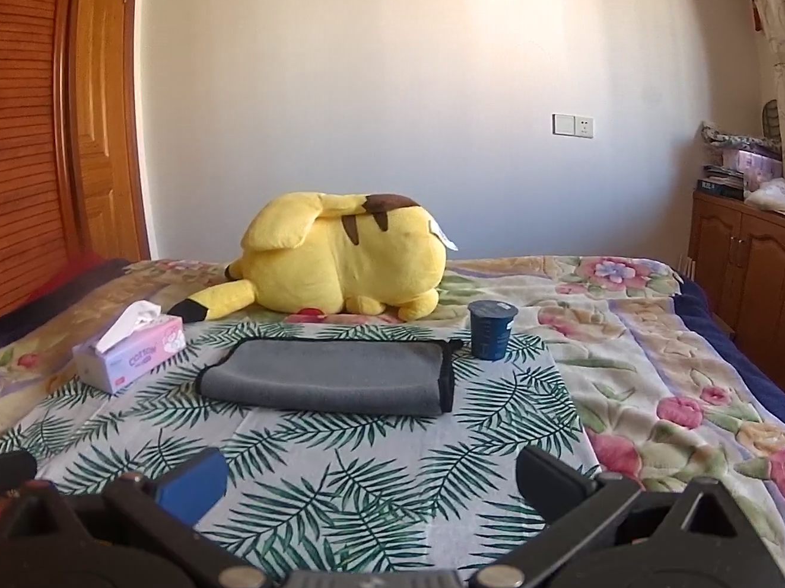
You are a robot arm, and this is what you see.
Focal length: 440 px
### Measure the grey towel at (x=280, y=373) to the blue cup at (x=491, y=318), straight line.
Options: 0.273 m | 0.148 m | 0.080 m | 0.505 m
0.273 m

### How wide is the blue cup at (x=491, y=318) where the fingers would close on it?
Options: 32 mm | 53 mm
53 mm

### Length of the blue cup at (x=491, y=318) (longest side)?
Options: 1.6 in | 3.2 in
3.2 in

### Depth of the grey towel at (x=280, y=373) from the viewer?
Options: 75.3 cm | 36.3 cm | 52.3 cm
52.3 cm

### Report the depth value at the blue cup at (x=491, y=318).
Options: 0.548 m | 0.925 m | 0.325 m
0.548 m

